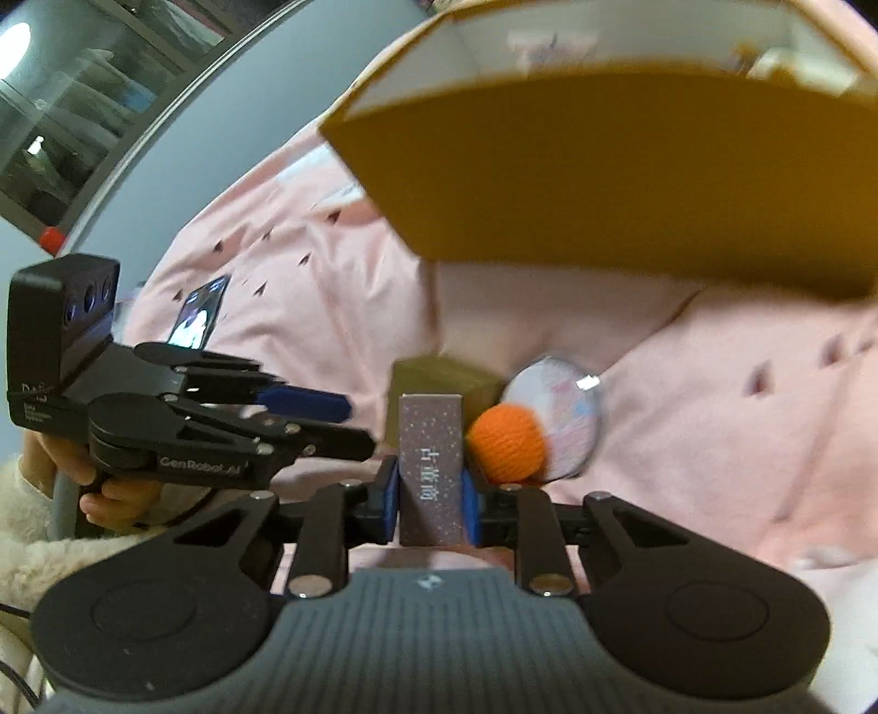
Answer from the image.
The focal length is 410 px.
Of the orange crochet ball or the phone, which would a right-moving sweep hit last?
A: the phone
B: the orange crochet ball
B
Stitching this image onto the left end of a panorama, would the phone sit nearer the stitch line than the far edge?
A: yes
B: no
B
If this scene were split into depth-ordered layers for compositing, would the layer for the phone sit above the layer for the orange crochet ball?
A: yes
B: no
B
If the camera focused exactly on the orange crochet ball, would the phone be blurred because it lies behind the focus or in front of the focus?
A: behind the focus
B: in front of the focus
A
